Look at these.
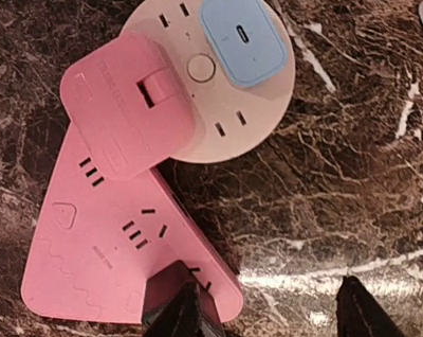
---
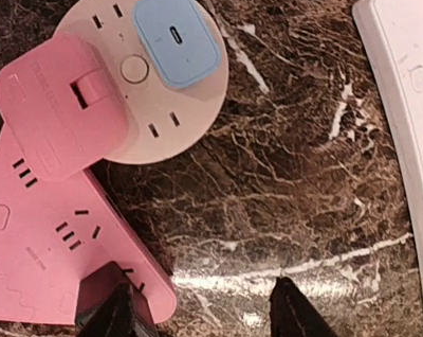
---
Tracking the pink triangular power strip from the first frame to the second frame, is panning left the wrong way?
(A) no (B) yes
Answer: (A)
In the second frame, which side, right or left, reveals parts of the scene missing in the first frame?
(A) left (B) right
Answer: (B)
